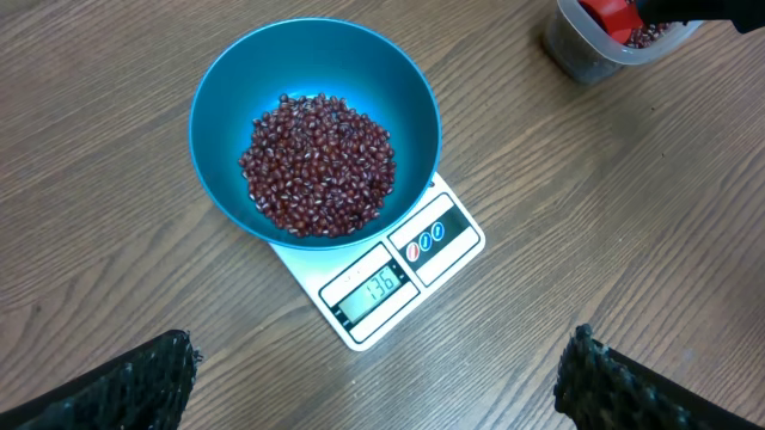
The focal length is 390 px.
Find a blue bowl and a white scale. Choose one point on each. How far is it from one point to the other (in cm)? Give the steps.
Blue bowl: at (308, 55), depth: about 30.2 cm
White scale: at (371, 280), depth: about 32.3 cm
Offset in the image plane: about 18.5 cm
Depth offset = 32.3 - 30.2 = 2.1 cm
Total distance = sqrt(offset in the image plane^2 + depth offset^2) = sqrt(18.5^2 + 2.1^2) = 18.6 cm
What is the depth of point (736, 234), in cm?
39.9
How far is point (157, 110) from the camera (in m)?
0.354
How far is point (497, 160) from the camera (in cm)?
38.3
